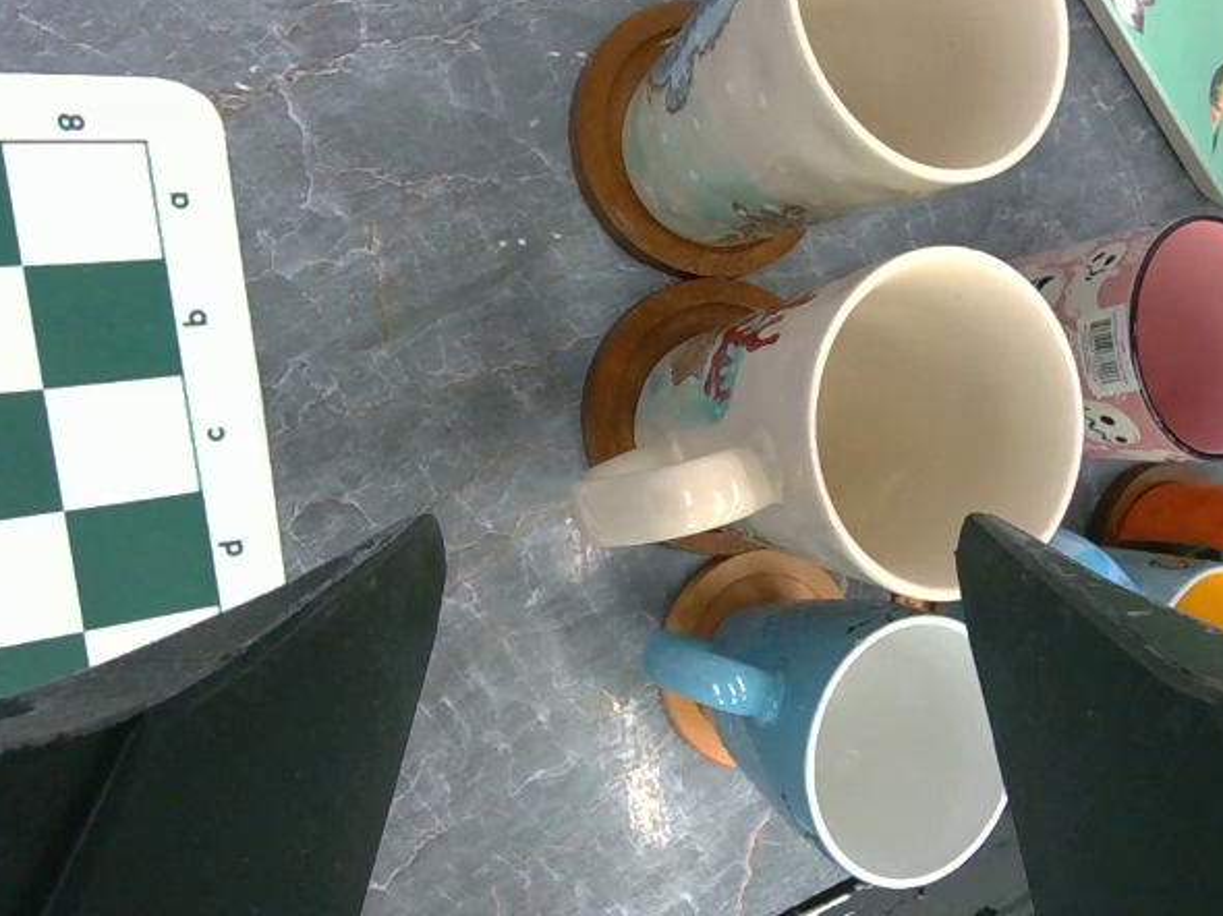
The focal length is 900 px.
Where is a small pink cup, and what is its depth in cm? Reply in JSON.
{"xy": [1170, 295], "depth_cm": 30.9}
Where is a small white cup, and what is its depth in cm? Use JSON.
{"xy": [869, 417], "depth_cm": 30.6}
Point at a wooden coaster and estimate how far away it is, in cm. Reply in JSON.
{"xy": [639, 40], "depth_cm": 34.1}
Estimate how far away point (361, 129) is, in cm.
30.7
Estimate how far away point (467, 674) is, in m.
0.320
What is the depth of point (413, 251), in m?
0.315
